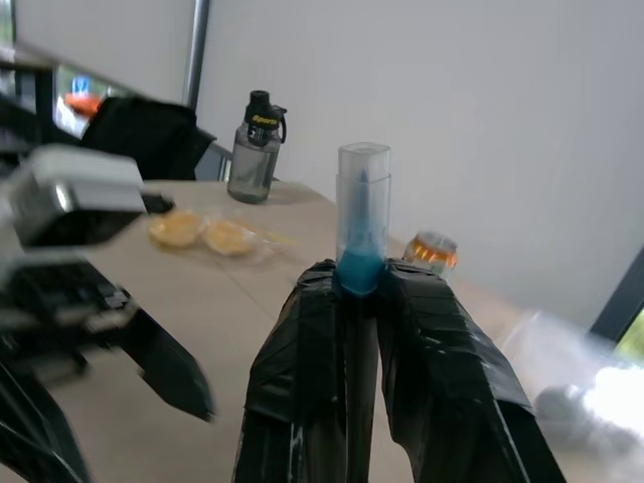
- So how far is the surface at <378, 201> from the dark pen at <363, 215>, in mm? Number only.
= 4
- Is the surface at <274, 121> nearer to the point the photo was taken from than the dark pen at <363, 215>?
= no
- Between the surface at <310, 289> and the surface at <28, 203>, which is further from where the shot was taken?
= surface at <28, 203>
